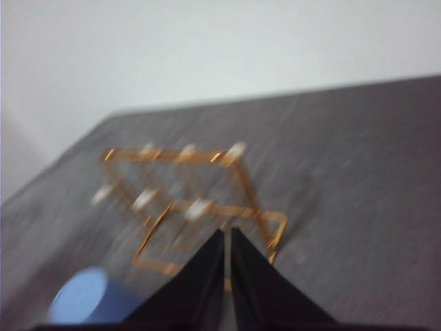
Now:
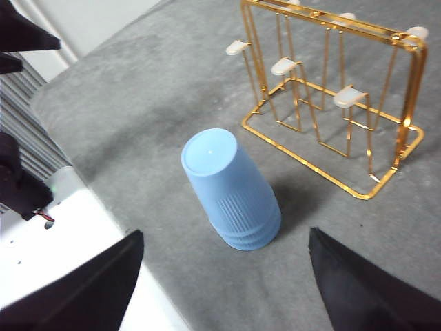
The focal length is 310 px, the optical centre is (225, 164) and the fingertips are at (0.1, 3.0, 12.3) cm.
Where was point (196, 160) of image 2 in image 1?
[67, 310]
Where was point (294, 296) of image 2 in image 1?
out of view
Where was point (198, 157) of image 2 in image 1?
[69, 307]
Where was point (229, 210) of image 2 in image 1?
out of view
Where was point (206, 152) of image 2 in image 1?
[76, 300]
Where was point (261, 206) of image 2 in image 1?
out of view
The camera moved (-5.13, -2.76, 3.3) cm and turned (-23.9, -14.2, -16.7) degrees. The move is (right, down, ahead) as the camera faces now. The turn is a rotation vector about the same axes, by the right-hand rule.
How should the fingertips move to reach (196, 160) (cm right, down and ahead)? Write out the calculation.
Match in image 1: (67, 310)
Lens distortion: small
Corrected for the turn = (67, 310) rotated by (23.9, 14.2, 16.7) degrees = (150, 134)
Shift in x = 150 − 196 = -46 px
Pixels from centre = 150 − 225 = -75 px
Depth = (focal length × move right − pixels from centre × move ahead) / shift = (310 × (-5.13) − (-75) × 3.3) / (-46) = (-1590.3 − (-247.5)) / (-46) = -1342.8 / (-46) = 29.2 cm
Right of the camera = (x − centre x) × depth / focal length = (196 − 225) × 29.2 / 310 = -2.7 cm
Down from the camera = (y − centre y) × depth / focal length = (160 − 164) × 29.2 / 310 = -0.4 cm
Offset = (right, down, depth) − fingertips = (-2.7, -0.4, 29.2) − (0.1, 3.0, 12.3) = (-2.8, -3.4, 16.9) cm
Is that point where the fingertips would close? no
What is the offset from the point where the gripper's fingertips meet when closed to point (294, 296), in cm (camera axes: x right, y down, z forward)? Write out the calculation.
Match in image 1: out of view, so can't triangulate
Depth ≈ 33.3 cm
Right of the camera = (x − centre x) × depth / focal length = (294 − 225) × 33.3 / 310 = 7.4 cm
Down from the camera = (y − centre y) × depth / focal length = (296 − 164) × 33.3 / 310 = 14.2 cm
Offset = (right, down, depth) − fingertips = (7.4, 14.2, 33.3) − (0.1, 3.0, 12.3) = (7.3, 11.2, 21.0) cm
Is that point where the fingertips would close? no
